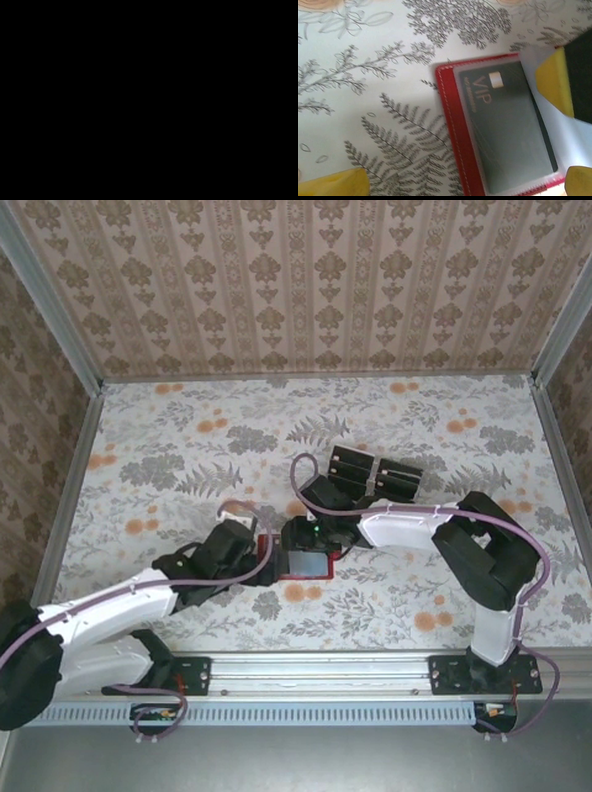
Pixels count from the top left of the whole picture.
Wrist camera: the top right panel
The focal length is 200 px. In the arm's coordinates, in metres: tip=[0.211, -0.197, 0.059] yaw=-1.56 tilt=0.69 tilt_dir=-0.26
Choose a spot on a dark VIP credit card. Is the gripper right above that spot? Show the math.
Dark VIP credit card: pixel (509, 128)
Spot straight below the gripper: (453, 167)
Offset right in the image ≈ 0.038 m
Offset up in the image ≈ 0.026 m
Image right, in the arm's axes = (cos(yaw), sin(yaw)) = (cos(-1.56), sin(-1.56)) = (0.011, -1.000)
Image up, in the arm's axes = (-sin(yaw), cos(yaw)) = (1.000, 0.011)
Move = offset right × image right + offset up × image up = 0.038 × (0.011, -1.000) + 0.026 × (1.000, 0.011) = (0.026, -0.038) m
New position = tip + move = (0.211, -0.197) + (0.026, -0.038) = (0.237, -0.235) m
Length of the move = √(0.026² + (-0.038)²) = 0.046 m
Lined up (within 0.02 m)? 0.046 ≥ 0.02, so no
